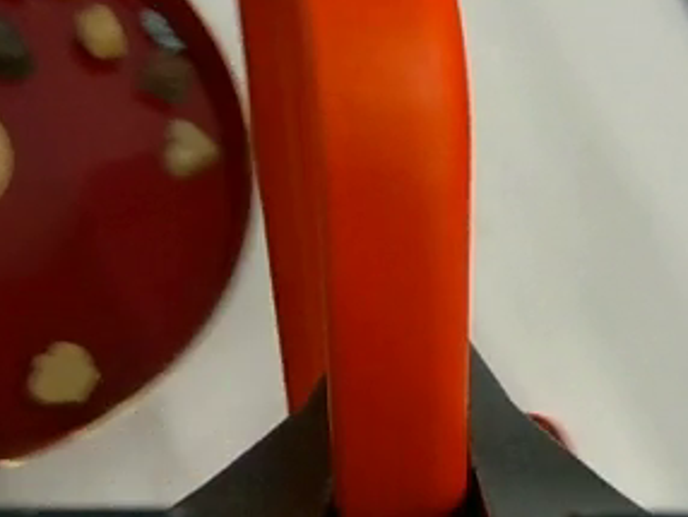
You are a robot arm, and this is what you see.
Q1. In three-dimensional space, how far apart are the surface at (390, 434) and the surface at (359, 167)? In cm, please. Use a full sentence.
A1. The estimated distance from the surface at (359, 167) to the surface at (390, 434) is 2.3 cm.

Q2. Compute the depth of the surface at (390, 434) in camera coordinates. In cm, please. Use a full sentence.
A2. The range from the camera to the surface at (390, 434) is 7.8 cm.

Q3. The surface at (350, 68) — depth? In cm, please. Use a full sentence.
A3. In this image, the depth of the surface at (350, 68) is roughly 6.8 cm.

Q4. what's the gap in depth from the surface at (359, 167) to the surface at (256, 376)
In cm, please. Use a full sentence.
A4. The extra depth of the surface at (256, 376) over the surface at (359, 167) is 40.1 cm.

Q5. Depth to the surface at (400, 131), please. In cm, please. Use a full sentence.
A5. The surface at (400, 131) appears at a camera distance of 6.9 cm.

Q6. what depth is the surface at (477, 268) at
In cm, please. Use a full sentence.
A6. From the lens, the surface at (477, 268) is about 54.3 cm away.

Q7. what depth is the surface at (686, 44) at
In cm, please. Use a full sentence.
A7. The surface at (686, 44) appears at a camera distance of 69.0 cm.

